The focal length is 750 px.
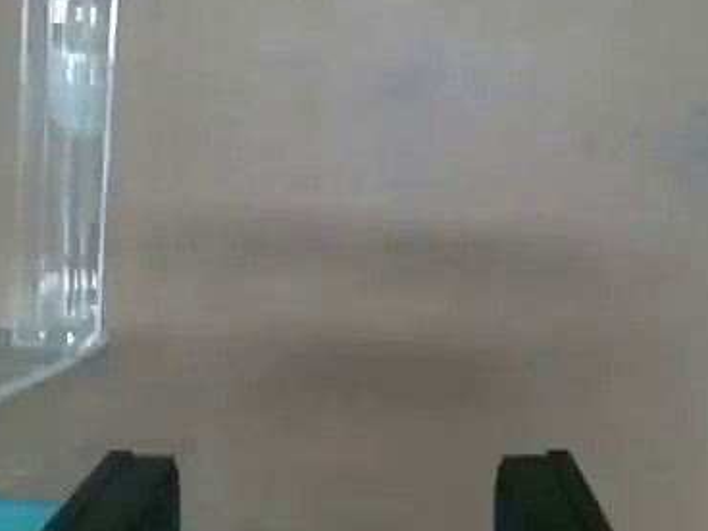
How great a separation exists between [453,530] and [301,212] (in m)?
0.244

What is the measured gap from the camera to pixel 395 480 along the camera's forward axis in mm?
516

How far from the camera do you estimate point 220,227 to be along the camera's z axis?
49.0 cm

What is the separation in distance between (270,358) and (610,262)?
234mm

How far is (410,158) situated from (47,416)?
0.303 meters

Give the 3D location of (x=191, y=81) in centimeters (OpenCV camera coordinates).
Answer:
(-10.3, -11.7, 47.4)

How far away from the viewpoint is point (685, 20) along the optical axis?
453 millimetres

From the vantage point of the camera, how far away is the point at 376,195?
0.481m

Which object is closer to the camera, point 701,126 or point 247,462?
point 701,126

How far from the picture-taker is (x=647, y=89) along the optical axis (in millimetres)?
461

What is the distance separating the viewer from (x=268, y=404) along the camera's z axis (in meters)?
0.511

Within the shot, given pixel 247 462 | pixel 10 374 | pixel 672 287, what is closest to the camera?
pixel 10 374

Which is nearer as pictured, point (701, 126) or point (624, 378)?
point (701, 126)

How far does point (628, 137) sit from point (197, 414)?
1.114 ft

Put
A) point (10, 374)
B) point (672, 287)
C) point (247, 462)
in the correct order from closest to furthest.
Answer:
point (10, 374), point (672, 287), point (247, 462)

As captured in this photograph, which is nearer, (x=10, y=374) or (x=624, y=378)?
(x=10, y=374)

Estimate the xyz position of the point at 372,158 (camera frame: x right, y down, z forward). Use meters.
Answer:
(0.012, -0.069, 0.477)

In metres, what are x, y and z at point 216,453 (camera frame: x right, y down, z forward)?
(-0.093, 0.128, 0.519)

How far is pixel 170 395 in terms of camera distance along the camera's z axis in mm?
513

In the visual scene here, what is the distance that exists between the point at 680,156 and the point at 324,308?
25.2 cm

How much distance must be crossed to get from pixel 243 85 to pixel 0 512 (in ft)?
1.096

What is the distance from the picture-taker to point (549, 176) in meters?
0.474

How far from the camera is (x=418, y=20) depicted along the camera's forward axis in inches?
18.13
